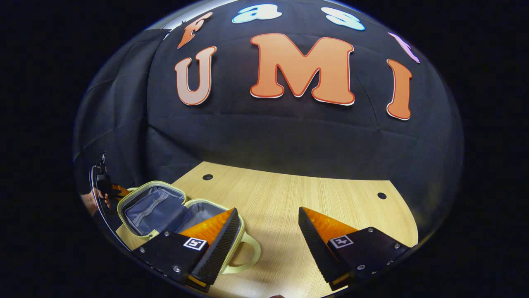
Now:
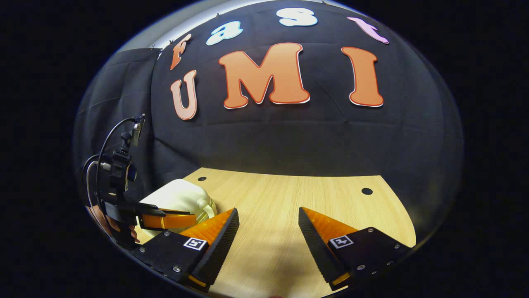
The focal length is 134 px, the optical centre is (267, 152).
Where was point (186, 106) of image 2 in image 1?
[194, 88]
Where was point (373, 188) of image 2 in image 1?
[386, 193]
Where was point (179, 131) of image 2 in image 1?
[180, 118]
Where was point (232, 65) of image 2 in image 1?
[269, 47]
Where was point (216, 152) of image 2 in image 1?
[228, 147]
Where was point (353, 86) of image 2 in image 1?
[391, 98]
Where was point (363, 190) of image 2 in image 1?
[378, 195]
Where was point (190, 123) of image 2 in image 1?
[196, 109]
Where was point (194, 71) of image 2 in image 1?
[213, 48]
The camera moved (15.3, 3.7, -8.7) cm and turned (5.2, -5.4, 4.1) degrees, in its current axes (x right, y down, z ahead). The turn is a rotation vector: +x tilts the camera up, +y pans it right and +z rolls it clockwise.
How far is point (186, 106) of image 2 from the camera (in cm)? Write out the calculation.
Match in image 1: (194, 88)
Lens distortion: too large to triangulate
Depth ≈ 59.3 cm
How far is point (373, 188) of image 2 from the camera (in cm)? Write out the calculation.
Match in image 1: (386, 193)
Lens distortion: too large to triangulate
Depth ≈ 43.6 cm
